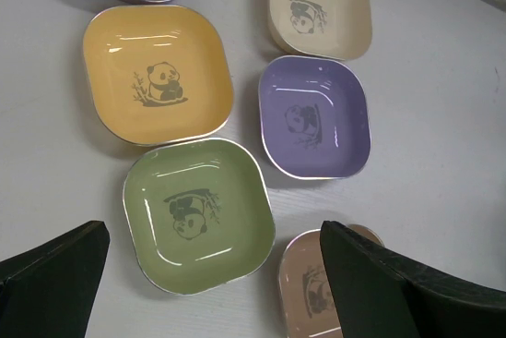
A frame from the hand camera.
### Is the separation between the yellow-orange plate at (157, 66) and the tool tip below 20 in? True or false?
true

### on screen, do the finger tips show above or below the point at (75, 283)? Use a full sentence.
The finger tips appear above the point at (75, 283) in the picture.

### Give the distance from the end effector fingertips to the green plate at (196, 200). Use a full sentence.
From the end effector fingertips to the green plate at (196, 200) it is 9.2 in.

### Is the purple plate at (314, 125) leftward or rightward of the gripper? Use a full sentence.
To center on the purple plate at (314, 125), the arm must translate right.

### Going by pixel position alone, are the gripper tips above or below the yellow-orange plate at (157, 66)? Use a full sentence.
The gripper tips appear below the yellow-orange plate at (157, 66) in the photo.

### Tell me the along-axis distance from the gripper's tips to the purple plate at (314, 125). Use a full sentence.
Depth-wise, along the approach, the purple plate at (314, 125) lies in front of the fingers by 10.2 in.

